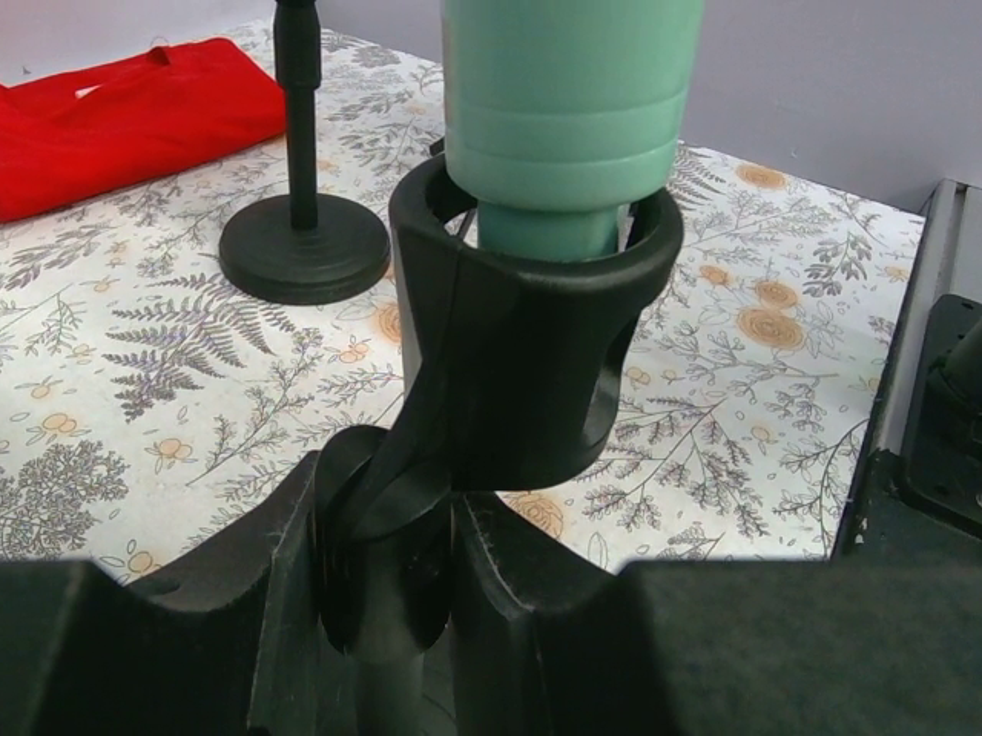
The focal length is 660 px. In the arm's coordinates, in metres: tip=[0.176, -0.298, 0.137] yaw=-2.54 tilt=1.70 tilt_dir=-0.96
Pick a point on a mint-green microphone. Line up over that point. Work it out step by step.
Mint-green microphone: pixel (565, 69)
Spot straight below the gripper: (389, 458)
Gap right in the image ≈ 0.016 m
Gap up in the image ≈ -0.019 m (measured parallel to the ground, though from here the point appears above the landing spot)
Image right, in the arm's axes = (cos(yaw), sin(yaw)) = (cos(-2.54), sin(-2.54)) = (-0.824, -0.566)
Image up, in the arm's axes = (-sin(yaw), cos(yaw)) = (0.566, -0.824)
Move = gap right × image right + gap up × image up = 0.016 × (-0.824, -0.566) + (-0.019) × (0.566, -0.824) = (-0.024, 0.007) m
New position = tip + move = (0.176, -0.298) + (-0.024, 0.007) = (0.152, -0.291) m
Distance to move = √((-0.024)² + 0.007²) = 0.025 m
Lined up already (within 0.02 m)? 0.025 ≥ 0.02, so no
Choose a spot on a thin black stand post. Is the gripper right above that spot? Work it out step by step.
Thin black stand post: pixel (303, 244)
Spot straight below the gripper: (389, 458)
Gap right in the image ≈ -0.051 m
Gap up in the image ≈ 0.258 m
Image right, in the arm's axes = (cos(yaw), sin(yaw)) = (cos(-2.54), sin(-2.54)) = (-0.824, -0.566)
Image up, in the arm's axes = (-sin(yaw), cos(yaw)) = (0.566, -0.824)
Move = gap right × image right + gap up × image up = -0.051 × (-0.824, -0.566) + 0.258 × (0.566, -0.824) = (0.188, -0.184) m
New position = tip + move = (0.176, -0.298) + (0.188, -0.184) = (0.364, -0.482) m
Distance to move = √(0.188² + (-0.184)²) = 0.263 m
Lined up (within 0.02 m)? 0.263 ≥ 0.02, so no
